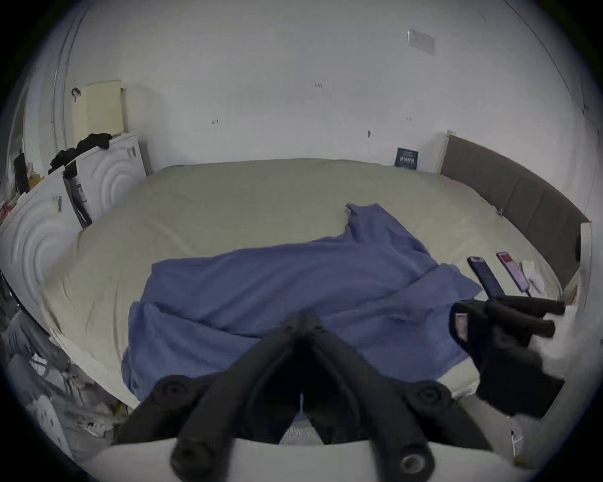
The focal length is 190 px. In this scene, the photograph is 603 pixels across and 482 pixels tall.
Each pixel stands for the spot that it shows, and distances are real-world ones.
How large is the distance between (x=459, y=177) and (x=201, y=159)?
1710 mm

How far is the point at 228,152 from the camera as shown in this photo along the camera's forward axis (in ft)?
3.497

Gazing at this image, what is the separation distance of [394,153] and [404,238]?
0.972 m

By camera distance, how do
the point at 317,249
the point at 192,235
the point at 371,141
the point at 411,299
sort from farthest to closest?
the point at 371,141 → the point at 192,235 → the point at 317,249 → the point at 411,299

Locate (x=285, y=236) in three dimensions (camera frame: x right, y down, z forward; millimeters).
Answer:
(-37, -11, 422)

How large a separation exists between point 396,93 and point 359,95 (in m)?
0.259

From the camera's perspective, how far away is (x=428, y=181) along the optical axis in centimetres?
81.2

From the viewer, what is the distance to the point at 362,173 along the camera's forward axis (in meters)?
0.832

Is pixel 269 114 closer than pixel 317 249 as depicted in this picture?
No

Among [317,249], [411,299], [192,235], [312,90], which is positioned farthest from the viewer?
[312,90]

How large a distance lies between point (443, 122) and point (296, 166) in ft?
3.722

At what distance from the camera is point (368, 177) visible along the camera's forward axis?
781 mm

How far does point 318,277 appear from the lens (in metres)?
0.312

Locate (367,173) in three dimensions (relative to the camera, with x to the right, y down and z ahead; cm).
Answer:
(32.6, -33.2, 83.2)

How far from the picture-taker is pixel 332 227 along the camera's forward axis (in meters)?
0.456

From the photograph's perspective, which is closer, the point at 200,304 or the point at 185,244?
the point at 200,304

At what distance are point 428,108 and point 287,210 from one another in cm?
124.8

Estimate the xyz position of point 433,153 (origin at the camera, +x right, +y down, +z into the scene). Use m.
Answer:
(0.970, -0.645, 1.031)

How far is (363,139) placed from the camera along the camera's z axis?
1021 millimetres

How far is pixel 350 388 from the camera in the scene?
5.1cm

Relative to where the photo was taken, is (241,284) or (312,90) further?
(312,90)

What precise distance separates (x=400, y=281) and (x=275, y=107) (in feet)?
3.643

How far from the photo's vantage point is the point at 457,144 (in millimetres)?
807
